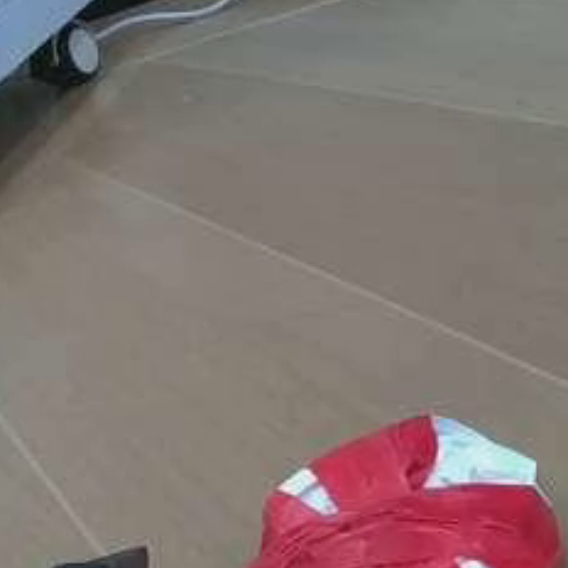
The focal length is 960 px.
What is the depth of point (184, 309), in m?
0.43
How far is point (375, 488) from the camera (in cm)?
23.8
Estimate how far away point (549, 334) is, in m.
0.33
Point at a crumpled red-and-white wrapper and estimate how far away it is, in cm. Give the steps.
Position in the image: (390, 547)
Edges: (263, 538), (559, 530)
Apparent size = sqrt((559 - 263)^2 + (538 - 530)^2) = 296 px
Actual size ≈ 7.3 cm
Depth = focal length * actual size / apparent size = 960 * 7.3 / 296 = 23.7 cm
